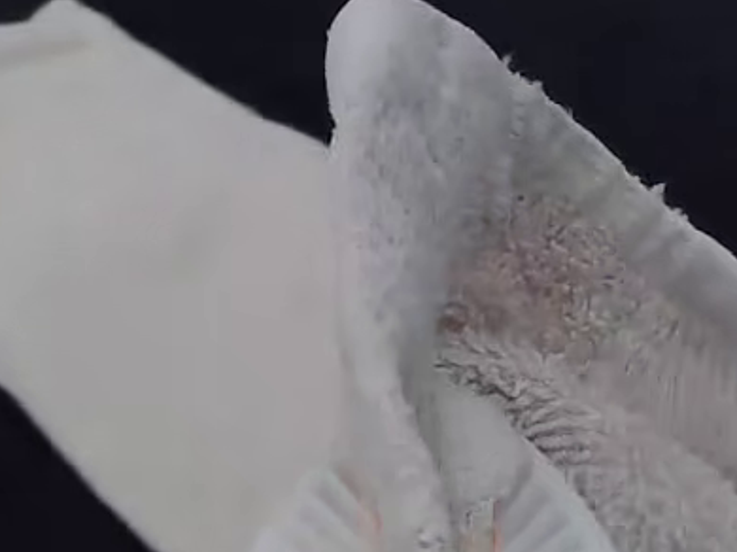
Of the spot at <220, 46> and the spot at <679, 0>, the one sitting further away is the spot at <220, 46>.
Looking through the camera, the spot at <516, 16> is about 26.5 centimeters away.
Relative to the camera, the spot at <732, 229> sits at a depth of 22.2 centimeters.
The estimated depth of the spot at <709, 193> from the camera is 22.7 centimeters.
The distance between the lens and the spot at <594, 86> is 24.9 centimeters.
